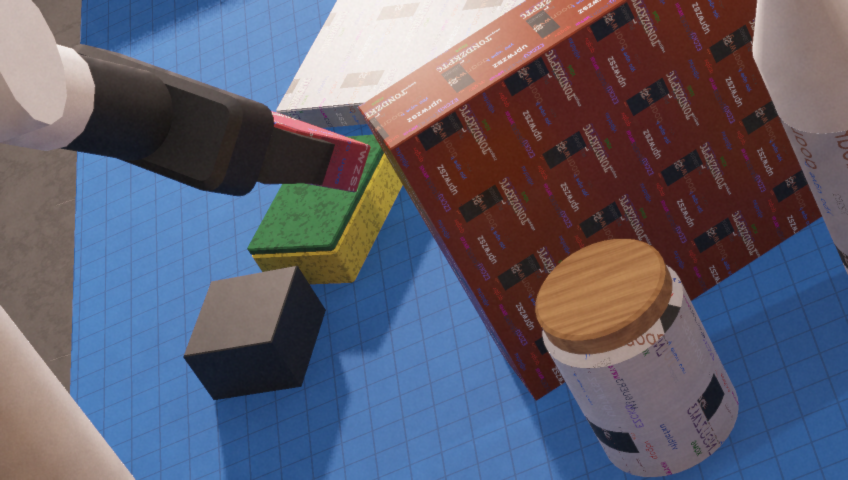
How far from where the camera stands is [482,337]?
1.375 m

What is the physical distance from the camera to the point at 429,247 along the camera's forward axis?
1.462 meters

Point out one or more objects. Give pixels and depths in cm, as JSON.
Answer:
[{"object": "box", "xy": [255, 333], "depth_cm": 140.1}]

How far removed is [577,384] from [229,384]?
1.024 feet

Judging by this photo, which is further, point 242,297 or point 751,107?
point 242,297

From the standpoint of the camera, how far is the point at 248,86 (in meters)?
1.697

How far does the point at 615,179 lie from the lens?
4.120ft

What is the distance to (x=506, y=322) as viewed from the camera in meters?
1.277

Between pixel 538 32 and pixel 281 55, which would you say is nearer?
pixel 538 32

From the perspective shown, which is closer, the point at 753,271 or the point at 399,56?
the point at 753,271

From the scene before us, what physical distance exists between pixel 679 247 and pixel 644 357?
0.479 ft

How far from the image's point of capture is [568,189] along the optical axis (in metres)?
1.248

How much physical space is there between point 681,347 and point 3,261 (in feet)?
7.052

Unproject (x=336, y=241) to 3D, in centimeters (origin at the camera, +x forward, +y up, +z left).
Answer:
(145.0, -0.1, 5.6)

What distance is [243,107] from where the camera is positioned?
1.125 meters

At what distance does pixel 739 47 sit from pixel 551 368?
215 mm

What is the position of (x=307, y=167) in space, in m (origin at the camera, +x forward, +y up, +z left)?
(1.213, 0.039, 0.063)

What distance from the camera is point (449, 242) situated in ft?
4.055
